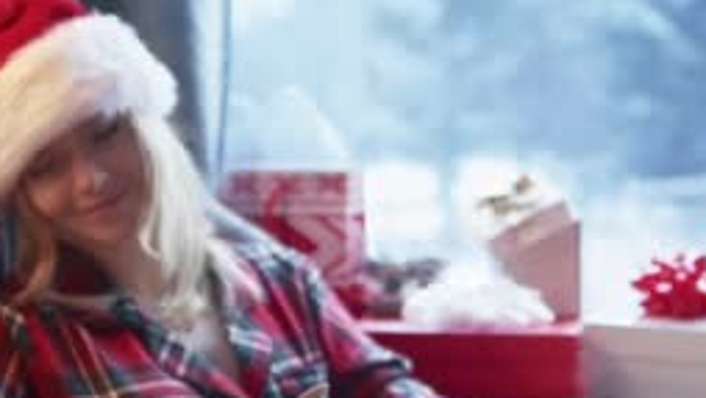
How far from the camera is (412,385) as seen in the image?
1.95 m

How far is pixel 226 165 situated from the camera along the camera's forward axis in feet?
7.81

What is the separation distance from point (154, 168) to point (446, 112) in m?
0.76

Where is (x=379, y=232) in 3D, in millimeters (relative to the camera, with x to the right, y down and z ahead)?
(41, 51, 2485)

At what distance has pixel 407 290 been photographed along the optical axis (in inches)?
90.9

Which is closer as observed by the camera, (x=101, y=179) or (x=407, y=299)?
(x=101, y=179)

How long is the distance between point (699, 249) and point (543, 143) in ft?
0.94

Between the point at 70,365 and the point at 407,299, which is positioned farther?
the point at 407,299

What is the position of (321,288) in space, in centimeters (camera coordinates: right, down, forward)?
(-4, 11, 203)

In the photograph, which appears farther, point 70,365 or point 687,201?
point 687,201

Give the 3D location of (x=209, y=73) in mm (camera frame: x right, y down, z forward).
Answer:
(-194, -170, 2246)

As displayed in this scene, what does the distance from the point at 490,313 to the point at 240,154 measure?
1.59 ft

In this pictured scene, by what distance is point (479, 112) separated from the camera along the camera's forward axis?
96.9 inches

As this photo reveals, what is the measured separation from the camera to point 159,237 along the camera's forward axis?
1.81 m

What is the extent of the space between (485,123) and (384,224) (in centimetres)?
22

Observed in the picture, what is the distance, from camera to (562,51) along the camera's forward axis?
2.42m

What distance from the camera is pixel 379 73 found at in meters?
2.50

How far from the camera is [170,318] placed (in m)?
1.81

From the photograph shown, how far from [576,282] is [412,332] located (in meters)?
0.26

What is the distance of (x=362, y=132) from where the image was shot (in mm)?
2508

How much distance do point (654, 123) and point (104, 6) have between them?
0.81 meters
